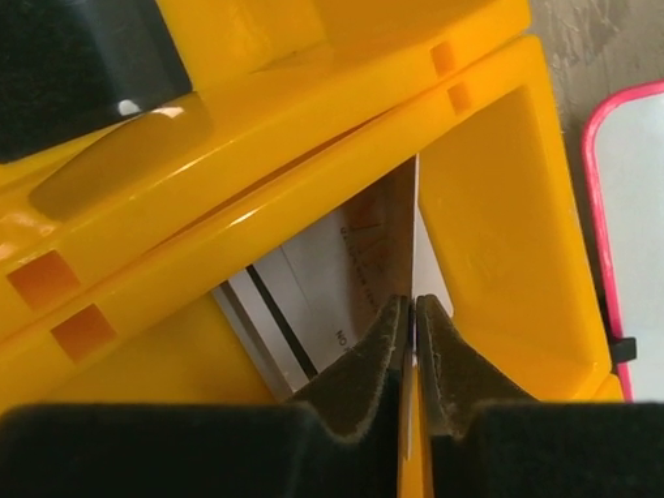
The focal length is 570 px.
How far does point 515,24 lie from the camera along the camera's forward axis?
134 mm

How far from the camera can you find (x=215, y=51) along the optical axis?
173mm

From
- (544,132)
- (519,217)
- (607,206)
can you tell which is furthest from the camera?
(607,206)

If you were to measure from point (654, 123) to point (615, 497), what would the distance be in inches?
10.48

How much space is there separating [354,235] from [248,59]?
0.208ft

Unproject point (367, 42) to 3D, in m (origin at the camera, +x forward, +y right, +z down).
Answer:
(0.148, 0.009, -0.054)

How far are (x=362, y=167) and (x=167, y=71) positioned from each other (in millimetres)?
80

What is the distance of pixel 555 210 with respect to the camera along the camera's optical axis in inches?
6.19

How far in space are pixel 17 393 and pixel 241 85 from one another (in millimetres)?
97

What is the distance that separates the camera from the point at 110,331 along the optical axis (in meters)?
0.092

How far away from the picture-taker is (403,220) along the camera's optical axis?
0.183 meters

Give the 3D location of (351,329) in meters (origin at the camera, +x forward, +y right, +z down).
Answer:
(0.192, 0.007, 0.027)

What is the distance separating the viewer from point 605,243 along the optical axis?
0.274 m

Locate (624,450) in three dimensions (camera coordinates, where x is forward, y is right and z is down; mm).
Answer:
(30, 17, 11)

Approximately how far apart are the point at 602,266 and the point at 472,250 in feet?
0.419

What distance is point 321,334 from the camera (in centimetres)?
18.7

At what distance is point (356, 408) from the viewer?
0.248 feet

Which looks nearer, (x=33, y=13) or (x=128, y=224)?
(x=128, y=224)

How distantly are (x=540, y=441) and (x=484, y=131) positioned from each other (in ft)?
0.451

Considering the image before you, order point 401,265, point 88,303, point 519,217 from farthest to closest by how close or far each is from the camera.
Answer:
point 401,265 > point 519,217 > point 88,303

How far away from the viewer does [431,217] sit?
0.653ft

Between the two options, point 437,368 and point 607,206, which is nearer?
point 437,368

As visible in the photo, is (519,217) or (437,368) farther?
(519,217)
